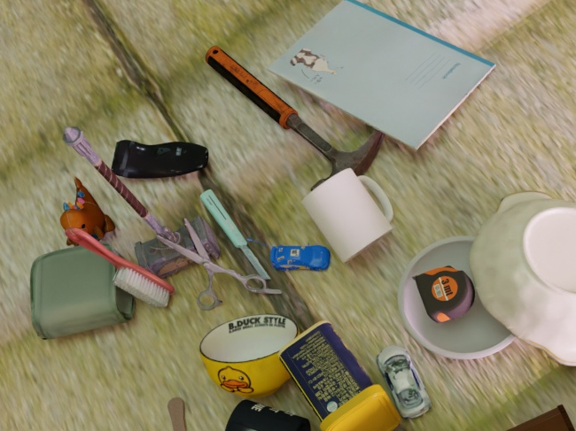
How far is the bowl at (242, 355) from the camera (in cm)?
95.1
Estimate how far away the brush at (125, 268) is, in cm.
100.4
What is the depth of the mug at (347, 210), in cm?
100.0
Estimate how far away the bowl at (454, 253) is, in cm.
93.8
